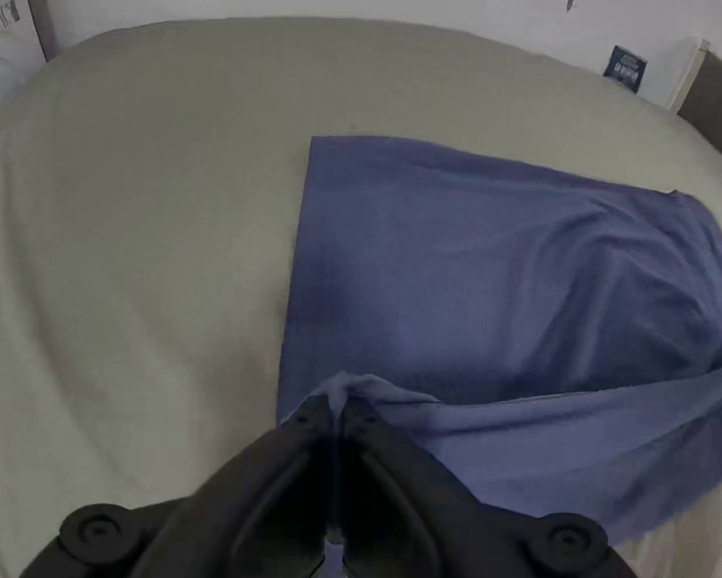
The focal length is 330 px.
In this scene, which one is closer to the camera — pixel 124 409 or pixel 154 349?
pixel 124 409

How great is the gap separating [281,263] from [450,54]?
55.9 centimetres

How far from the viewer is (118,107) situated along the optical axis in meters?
0.305

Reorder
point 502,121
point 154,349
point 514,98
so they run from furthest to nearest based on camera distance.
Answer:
point 514,98
point 502,121
point 154,349

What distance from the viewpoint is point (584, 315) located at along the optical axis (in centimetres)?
20.4

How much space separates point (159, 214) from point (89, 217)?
73mm

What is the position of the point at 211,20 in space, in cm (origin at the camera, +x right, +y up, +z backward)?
(-36.6, 66.7, -58.2)

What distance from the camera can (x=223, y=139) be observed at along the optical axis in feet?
0.898

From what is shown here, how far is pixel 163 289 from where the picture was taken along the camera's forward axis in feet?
0.619

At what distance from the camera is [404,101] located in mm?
349

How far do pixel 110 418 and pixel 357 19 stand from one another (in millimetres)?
902

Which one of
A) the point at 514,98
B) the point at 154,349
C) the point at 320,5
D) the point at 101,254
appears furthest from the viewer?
the point at 320,5

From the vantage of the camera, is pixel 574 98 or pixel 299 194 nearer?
pixel 299 194

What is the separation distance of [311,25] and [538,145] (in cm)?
55.1

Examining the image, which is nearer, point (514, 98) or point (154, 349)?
point (154, 349)

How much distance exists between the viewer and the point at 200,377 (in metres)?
0.165

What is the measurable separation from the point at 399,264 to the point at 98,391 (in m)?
0.206

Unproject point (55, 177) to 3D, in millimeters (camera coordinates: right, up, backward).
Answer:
(-316, 109, -230)

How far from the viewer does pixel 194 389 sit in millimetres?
161

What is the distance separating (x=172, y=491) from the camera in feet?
0.434

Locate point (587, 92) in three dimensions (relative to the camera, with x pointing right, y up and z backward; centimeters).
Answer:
(50.7, 41.2, -53.0)

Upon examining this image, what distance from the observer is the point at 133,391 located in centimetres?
15.4

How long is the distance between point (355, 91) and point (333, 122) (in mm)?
86
